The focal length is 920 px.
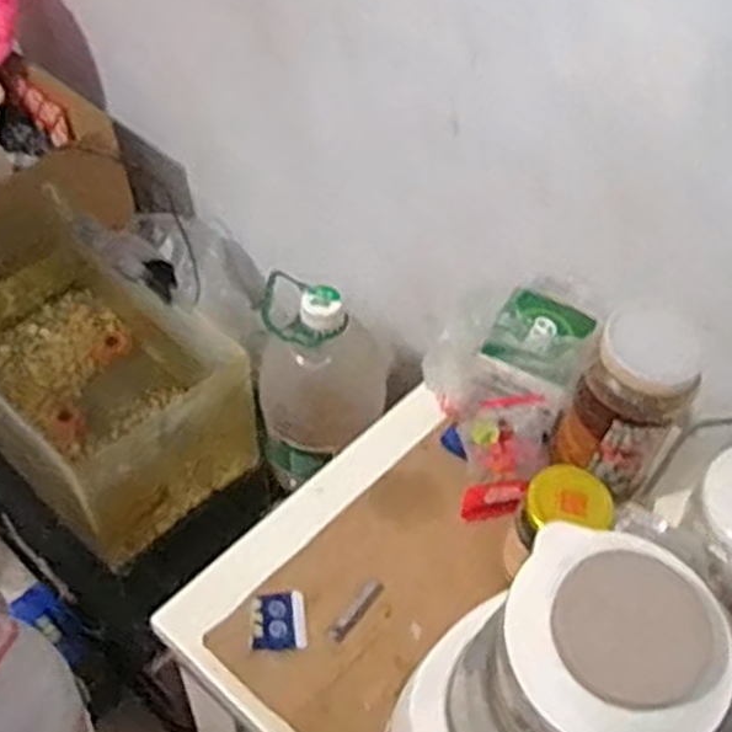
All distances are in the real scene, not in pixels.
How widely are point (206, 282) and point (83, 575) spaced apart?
18.39 inches

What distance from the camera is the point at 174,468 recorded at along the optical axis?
1101 mm

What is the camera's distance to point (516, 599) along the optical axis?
444mm

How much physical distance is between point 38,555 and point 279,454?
0.461 metres

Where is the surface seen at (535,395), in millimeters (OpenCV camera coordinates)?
(132, 23, 705)

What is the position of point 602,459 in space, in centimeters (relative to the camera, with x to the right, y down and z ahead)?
(17.4, 6.9, 66.6)

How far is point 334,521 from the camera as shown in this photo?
704 millimetres

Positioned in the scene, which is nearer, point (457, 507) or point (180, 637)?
point (180, 637)

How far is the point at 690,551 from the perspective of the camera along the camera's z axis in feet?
1.994

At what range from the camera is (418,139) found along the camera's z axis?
40.19 inches

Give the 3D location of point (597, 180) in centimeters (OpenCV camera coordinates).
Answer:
(21.7, -17.3, 85.6)

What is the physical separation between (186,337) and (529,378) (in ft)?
1.638

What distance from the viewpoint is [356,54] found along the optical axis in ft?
3.335

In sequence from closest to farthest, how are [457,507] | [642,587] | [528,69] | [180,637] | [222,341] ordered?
1. [642,587]
2. [180,637]
3. [457,507]
4. [528,69]
5. [222,341]

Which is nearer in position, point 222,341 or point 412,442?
point 412,442

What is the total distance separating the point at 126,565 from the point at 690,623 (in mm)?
841

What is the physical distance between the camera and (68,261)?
1312 millimetres

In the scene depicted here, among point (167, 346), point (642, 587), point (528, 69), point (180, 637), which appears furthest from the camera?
point (167, 346)

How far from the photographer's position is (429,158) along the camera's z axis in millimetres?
1022

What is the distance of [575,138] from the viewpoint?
86.1cm

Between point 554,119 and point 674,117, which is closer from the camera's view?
point 674,117

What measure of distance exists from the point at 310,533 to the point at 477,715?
22.7 centimetres

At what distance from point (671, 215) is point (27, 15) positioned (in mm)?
1099
